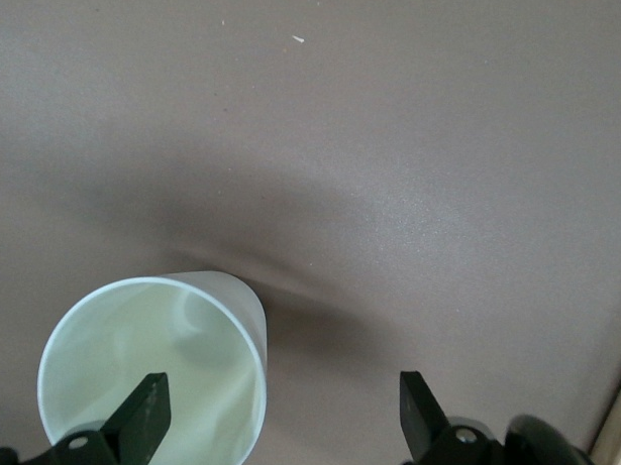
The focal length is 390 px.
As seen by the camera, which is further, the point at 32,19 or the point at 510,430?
the point at 32,19

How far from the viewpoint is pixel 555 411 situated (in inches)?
7.97

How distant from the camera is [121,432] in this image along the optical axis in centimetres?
11.3

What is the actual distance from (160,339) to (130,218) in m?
0.064

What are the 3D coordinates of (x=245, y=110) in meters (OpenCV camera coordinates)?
(-0.033, -0.062, 0.197)

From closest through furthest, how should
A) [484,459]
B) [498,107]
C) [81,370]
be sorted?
[484,459], [81,370], [498,107]

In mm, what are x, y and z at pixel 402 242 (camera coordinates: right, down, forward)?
(47, 5, 199)

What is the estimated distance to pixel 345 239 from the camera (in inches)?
7.85

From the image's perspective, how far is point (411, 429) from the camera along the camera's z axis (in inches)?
5.12

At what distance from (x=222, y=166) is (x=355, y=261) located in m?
0.083

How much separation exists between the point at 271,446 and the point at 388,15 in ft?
0.753

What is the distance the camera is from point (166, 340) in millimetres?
200

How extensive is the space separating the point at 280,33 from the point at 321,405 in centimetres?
19.2

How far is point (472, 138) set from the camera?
0.196m

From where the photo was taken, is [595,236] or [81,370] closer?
[81,370]

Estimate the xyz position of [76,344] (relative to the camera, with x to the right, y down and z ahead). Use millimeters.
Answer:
(-84, 40, 139)

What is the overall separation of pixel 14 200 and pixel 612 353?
1.048ft

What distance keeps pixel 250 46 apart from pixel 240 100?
0.027m

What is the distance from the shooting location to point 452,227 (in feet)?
0.651

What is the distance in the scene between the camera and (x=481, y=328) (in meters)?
0.201

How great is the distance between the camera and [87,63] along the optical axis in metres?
0.196

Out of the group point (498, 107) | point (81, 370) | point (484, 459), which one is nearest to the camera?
point (484, 459)

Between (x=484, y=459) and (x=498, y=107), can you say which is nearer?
(x=484, y=459)
